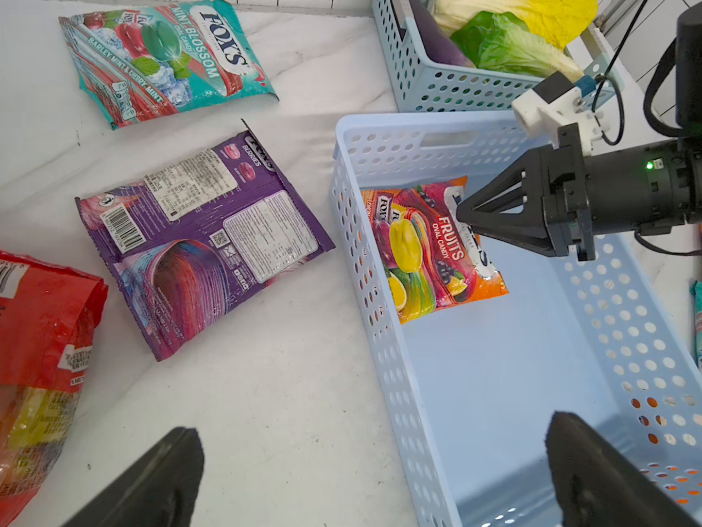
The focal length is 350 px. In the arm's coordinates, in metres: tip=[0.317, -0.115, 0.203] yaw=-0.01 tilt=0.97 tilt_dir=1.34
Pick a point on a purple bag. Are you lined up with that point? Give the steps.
Purple bag: pixel (201, 232)
Spot straight below the gripper: (278, 433)
Offset right in the picture ≈ -0.073 m
Offset up in the picture ≈ 0.130 m
Picture right, in the arm's axes = (cos(yaw), sin(yaw)) = (cos(-0.01), sin(-0.01)) = (1.000, -0.010)
Picture up, in the arm's axes = (-sin(yaw), cos(yaw)) = (0.010, 1.000)
Move = offset right × picture right + offset up × picture up = -0.073 × (1.000, -0.010) + 0.130 × (0.010, 1.000) = (-0.072, 0.131) m
New position = tip + move = (0.317, -0.115) + (-0.072, 0.131) = (0.245, 0.016) m
Length of the move = √((-0.072)² + 0.131²) = 0.149 m
Lined up (within 0.02 m)? 0.149 ≥ 0.02, so no
